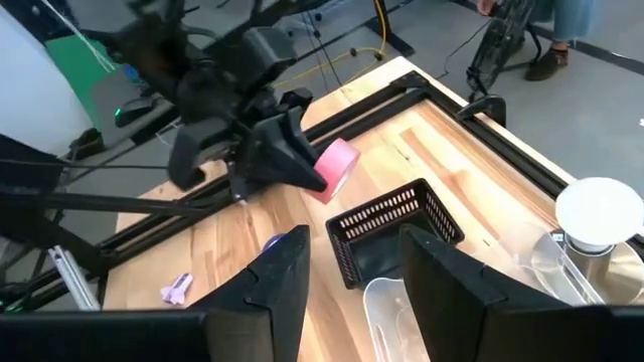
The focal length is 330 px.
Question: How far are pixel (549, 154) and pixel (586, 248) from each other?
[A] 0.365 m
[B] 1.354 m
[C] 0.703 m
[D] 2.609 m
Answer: B

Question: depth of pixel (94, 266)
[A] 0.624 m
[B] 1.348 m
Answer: A

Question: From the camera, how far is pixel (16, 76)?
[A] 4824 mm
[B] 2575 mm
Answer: B

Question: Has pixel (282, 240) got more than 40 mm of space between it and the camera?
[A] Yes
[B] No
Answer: A

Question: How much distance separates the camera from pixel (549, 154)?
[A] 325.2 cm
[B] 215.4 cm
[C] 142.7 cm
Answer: C

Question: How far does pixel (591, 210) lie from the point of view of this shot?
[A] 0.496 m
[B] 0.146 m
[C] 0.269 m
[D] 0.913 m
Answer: C

